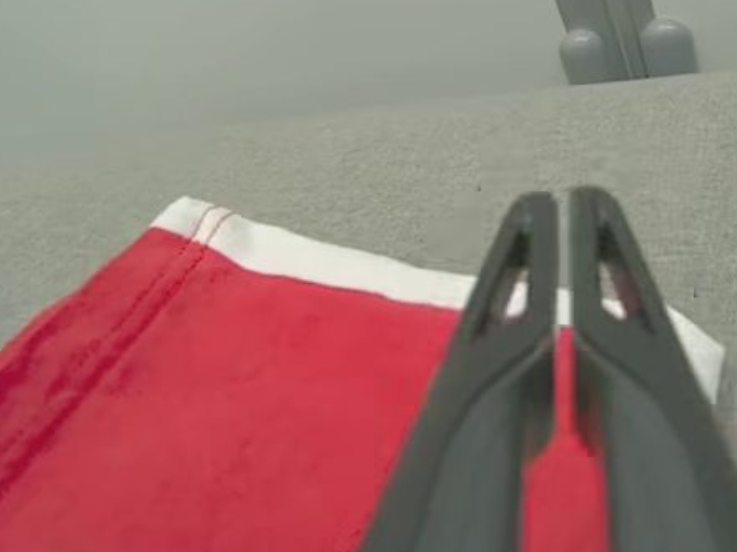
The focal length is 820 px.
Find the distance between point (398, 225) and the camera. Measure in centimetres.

About 31.2cm.

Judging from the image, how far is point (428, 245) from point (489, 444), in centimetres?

About 22.3cm.

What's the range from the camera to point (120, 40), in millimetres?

About 843mm.

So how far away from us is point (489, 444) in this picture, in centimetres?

About 7.3cm.

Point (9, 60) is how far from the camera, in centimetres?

About 93.9cm.

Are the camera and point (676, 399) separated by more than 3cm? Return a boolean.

True

